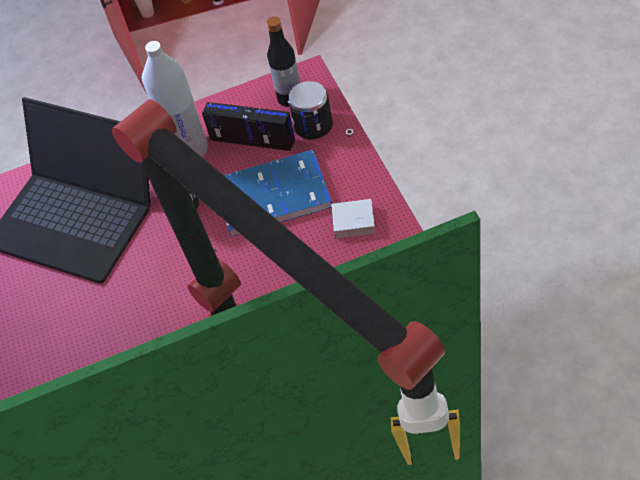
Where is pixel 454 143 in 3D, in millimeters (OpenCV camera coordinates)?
(444, -319, 3384)

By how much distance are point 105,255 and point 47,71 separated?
1.928 meters

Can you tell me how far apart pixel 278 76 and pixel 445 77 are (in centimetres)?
142.7

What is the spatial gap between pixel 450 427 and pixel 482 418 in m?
1.264

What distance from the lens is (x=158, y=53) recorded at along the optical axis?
2.047 meters

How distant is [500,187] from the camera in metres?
3.253

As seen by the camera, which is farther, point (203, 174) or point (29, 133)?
point (29, 133)

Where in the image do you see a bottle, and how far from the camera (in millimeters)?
(173, 96), 2106 millimeters

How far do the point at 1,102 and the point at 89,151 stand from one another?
1763 millimetres

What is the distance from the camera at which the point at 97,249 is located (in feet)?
7.034

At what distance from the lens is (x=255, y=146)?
2.272 metres

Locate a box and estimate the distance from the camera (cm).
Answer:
(353,218), 208.7 cm

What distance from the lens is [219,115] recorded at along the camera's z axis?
2.218 meters

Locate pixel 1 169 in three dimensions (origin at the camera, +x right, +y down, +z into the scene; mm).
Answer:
(-1113, -246, 3579)

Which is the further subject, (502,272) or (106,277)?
(502,272)

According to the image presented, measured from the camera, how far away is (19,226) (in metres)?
2.209

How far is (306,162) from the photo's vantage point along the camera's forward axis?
2198 mm

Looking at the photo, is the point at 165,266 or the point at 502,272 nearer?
the point at 165,266

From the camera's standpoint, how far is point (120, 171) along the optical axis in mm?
2177
